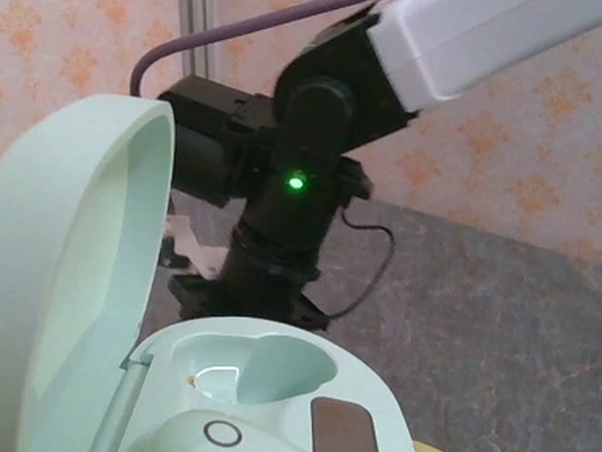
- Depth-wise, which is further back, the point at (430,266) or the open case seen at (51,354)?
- It would be the point at (430,266).
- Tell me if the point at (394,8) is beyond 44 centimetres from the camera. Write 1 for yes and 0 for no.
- 0
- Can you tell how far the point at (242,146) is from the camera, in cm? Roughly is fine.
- It's roughly 36 centimetres from the lens.
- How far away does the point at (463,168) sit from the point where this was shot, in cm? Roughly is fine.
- I'd estimate 78 centimetres.
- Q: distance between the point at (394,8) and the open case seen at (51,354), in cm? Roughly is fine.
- It's about 26 centimetres.
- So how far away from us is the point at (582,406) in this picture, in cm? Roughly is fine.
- I'd estimate 51 centimetres.
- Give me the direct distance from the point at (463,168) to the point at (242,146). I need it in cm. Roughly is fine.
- I'd say 48 centimetres.
